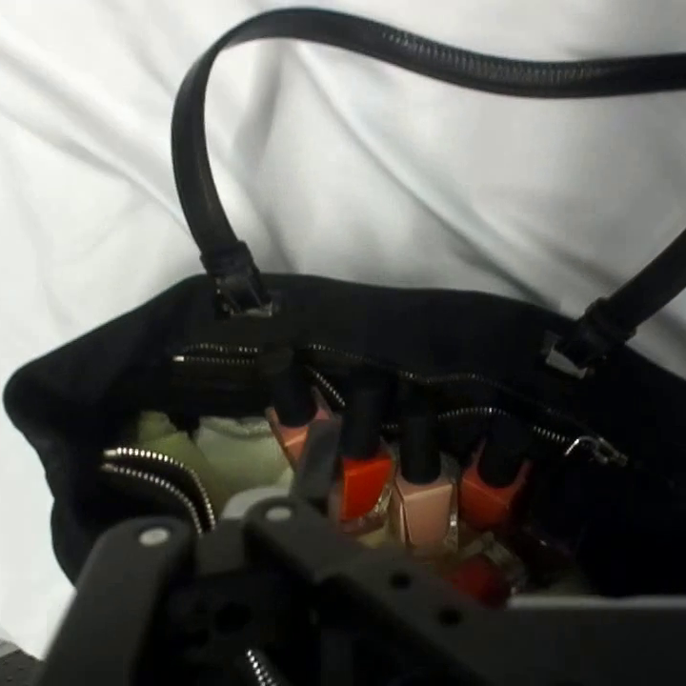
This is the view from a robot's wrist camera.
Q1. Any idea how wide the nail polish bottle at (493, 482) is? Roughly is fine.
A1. Close to 24 mm.

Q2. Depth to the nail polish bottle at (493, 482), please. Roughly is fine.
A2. Depth: 307 mm.

